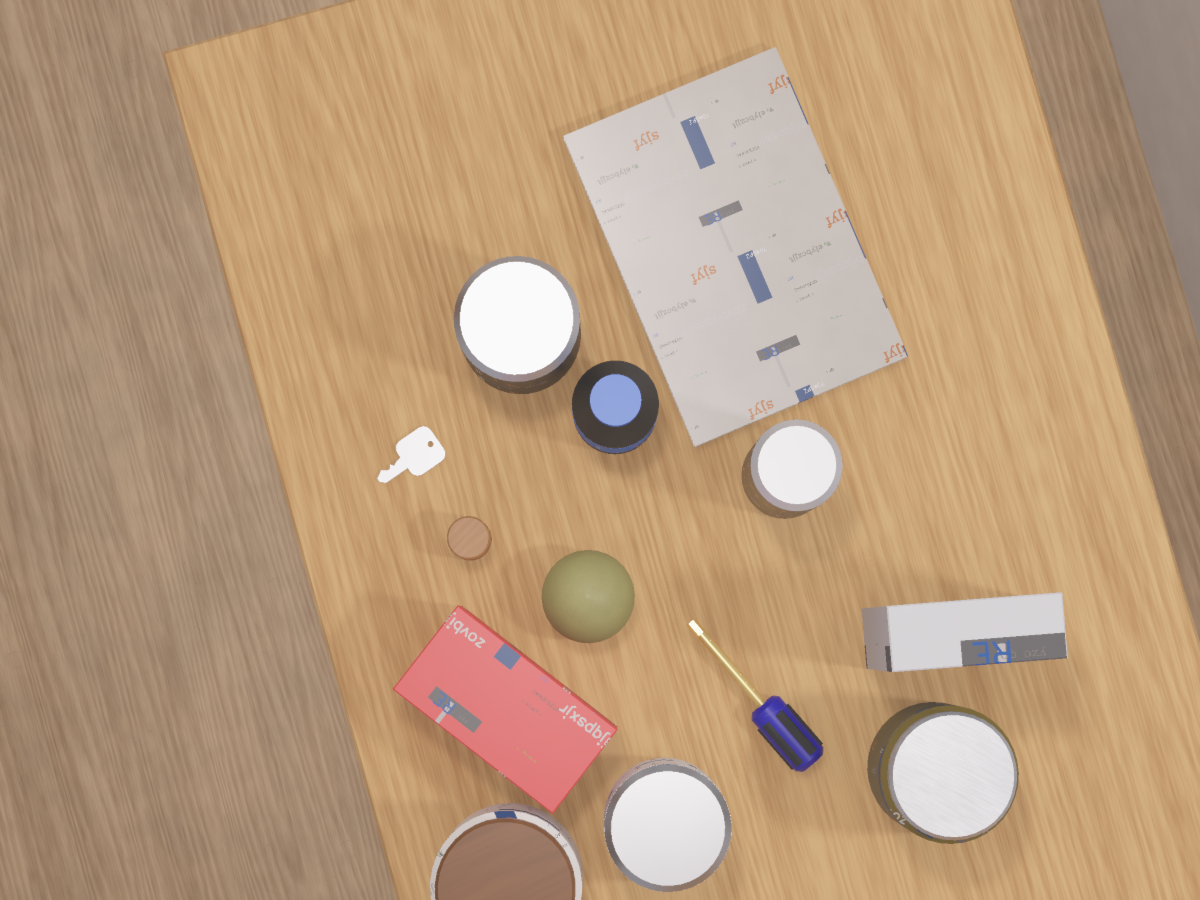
[INFO] the can at pixel (791, 469) depth: 6.3 ft
[INFO] the key at pixel (415, 454) depth value: 6.7 ft
[INFO] the screwdriver at pixel (770, 713) depth: 6.6 ft
[INFO] estimated 3D distance, the book at pixel (735, 247) to the key at pixel (415, 454): 0.8 ft
[INFO] dist the can at pixel (791, 469) to the screwdriver at pixel (770, 713): 0.6 ft
[INFO] range to the book at pixel (735, 247): 6.7 ft
[INFO] point (809, 178) distance from viewpoint: 6.7 ft
[INFO] point (511, 757) distance from lens: 6.4 ft
